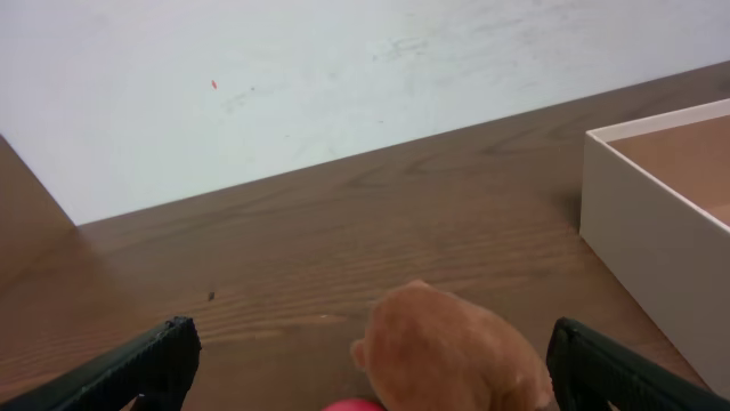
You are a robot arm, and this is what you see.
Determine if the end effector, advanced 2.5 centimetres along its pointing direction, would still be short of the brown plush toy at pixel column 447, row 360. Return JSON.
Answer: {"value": true}
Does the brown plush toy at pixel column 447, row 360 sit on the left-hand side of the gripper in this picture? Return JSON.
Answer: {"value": false}
